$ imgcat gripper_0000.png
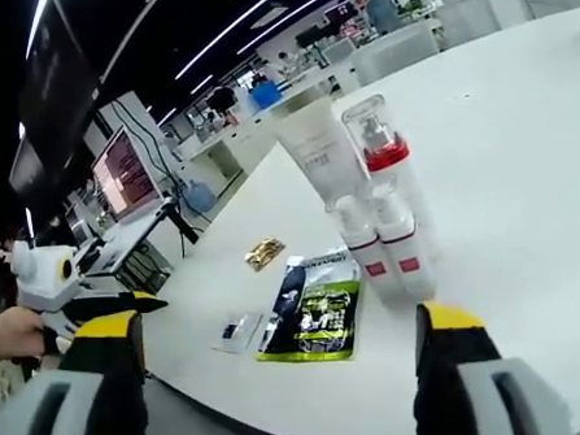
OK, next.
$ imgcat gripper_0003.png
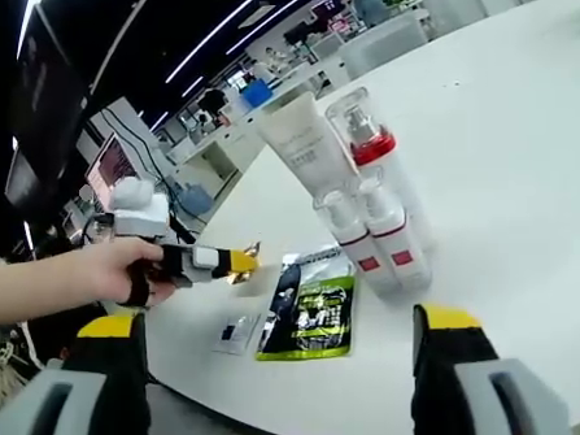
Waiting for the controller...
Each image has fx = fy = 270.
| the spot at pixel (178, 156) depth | 3.549 meters. |
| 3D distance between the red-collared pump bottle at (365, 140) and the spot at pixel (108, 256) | 0.258 meters. |
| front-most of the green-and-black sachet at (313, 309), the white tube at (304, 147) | The white tube. |
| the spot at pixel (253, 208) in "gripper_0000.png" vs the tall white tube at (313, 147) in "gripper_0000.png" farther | The spot at pixel (253, 208) in "gripper_0000.png". |
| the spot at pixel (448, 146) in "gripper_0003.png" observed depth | 0.338 meters. |
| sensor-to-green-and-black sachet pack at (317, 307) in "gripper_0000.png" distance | 0.290 meters. |
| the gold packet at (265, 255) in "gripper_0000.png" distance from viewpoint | 0.450 meters. |
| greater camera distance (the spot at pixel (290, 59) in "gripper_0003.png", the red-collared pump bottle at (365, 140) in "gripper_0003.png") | The spot at pixel (290, 59) in "gripper_0003.png". |
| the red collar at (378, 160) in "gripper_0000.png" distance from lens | 0.203 meters. |
